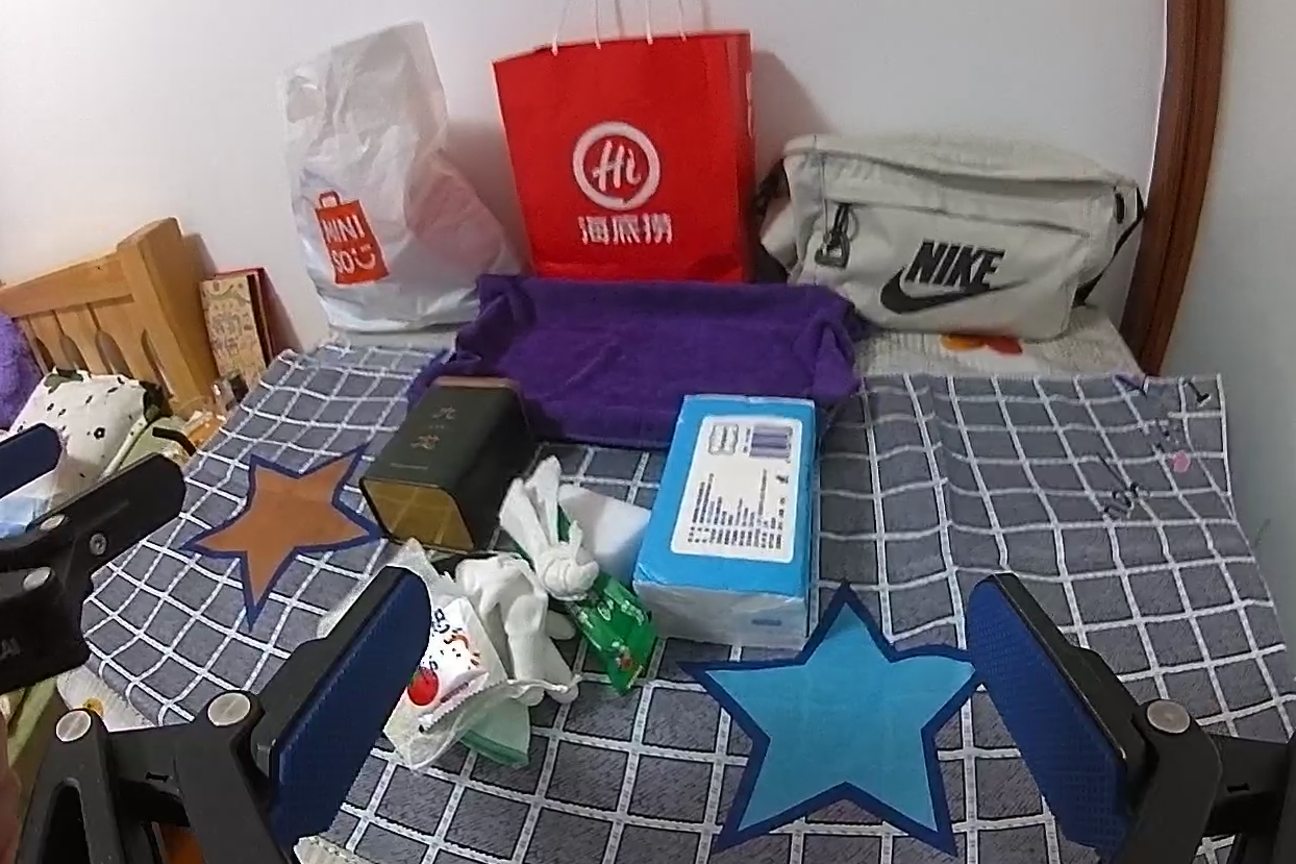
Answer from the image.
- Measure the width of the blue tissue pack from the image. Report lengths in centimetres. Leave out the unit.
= 8.9
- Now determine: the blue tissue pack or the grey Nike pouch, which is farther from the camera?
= grey Nike pouch
